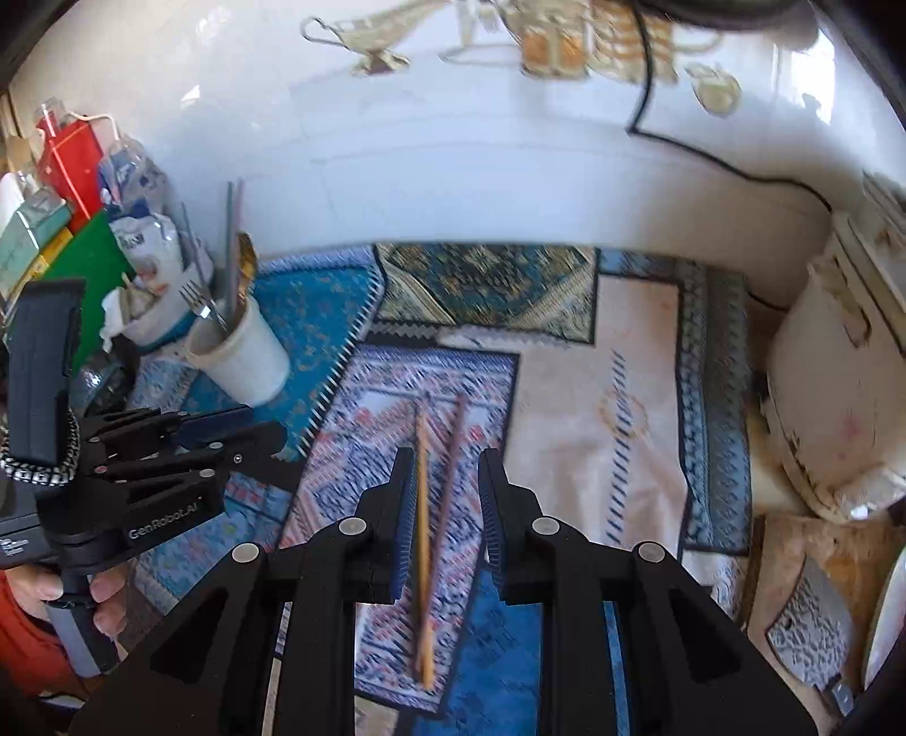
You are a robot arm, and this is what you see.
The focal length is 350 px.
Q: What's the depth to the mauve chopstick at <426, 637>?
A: Its depth is about 20.4 centimetres.
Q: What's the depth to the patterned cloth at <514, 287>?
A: Its depth is about 36.4 centimetres.
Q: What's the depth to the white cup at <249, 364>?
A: Its depth is about 30.4 centimetres.
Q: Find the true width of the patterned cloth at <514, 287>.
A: That'd be about 8.6 centimetres.
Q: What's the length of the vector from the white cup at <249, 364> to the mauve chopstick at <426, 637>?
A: Roughly 28.8 centimetres in a straight line.
